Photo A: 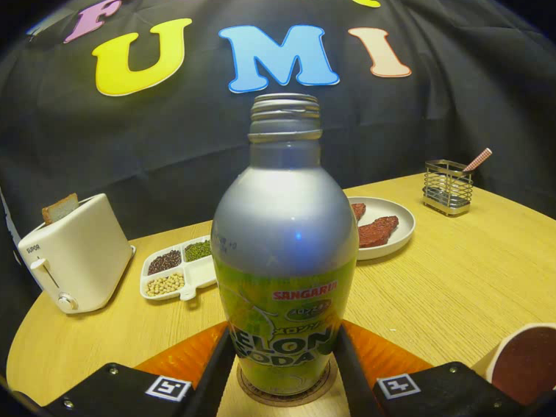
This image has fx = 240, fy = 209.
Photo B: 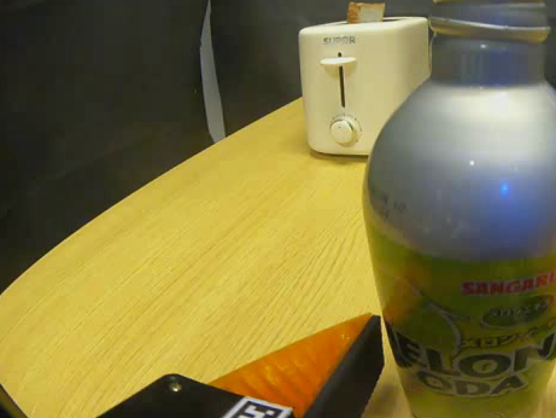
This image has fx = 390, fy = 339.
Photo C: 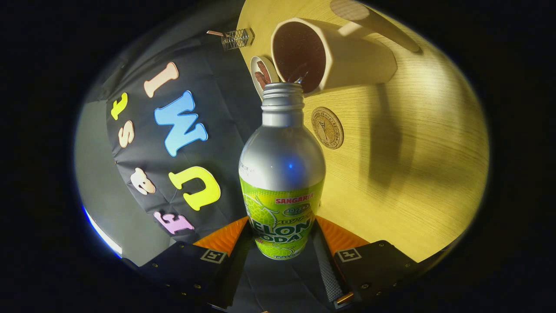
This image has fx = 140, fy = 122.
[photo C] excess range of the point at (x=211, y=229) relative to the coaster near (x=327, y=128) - 56 cm
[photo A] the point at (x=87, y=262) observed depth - 23 cm
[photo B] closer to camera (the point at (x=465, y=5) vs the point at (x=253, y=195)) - the point at (x=465, y=5)
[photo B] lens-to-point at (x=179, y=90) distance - 79 cm
